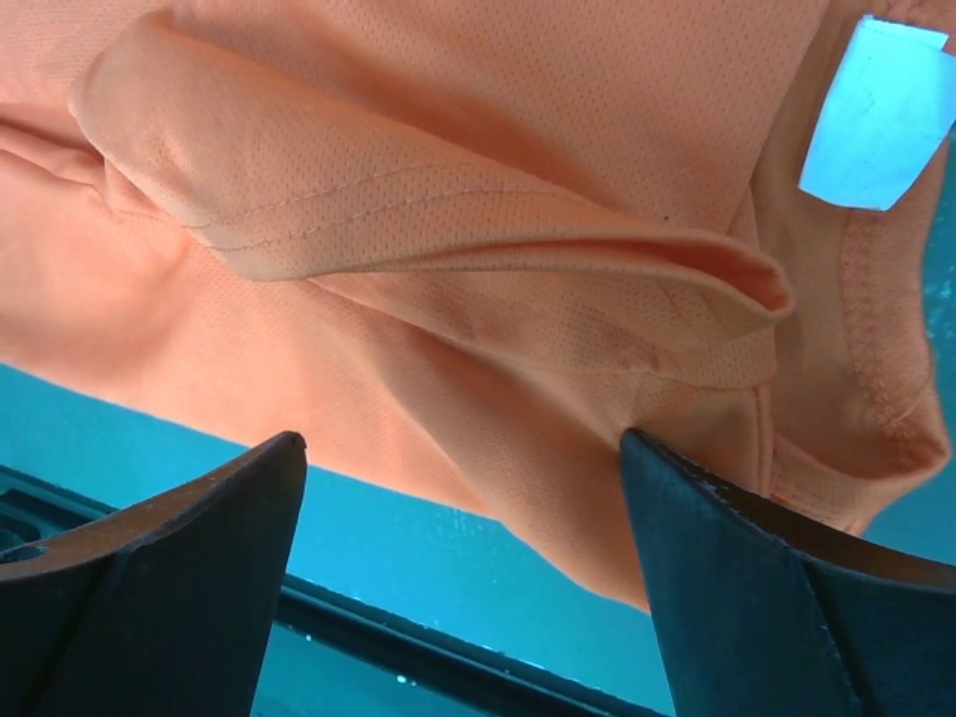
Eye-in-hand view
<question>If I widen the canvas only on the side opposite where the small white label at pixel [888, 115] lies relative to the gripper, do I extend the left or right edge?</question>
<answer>left</answer>
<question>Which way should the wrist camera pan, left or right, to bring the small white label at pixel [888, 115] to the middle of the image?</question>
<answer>right</answer>
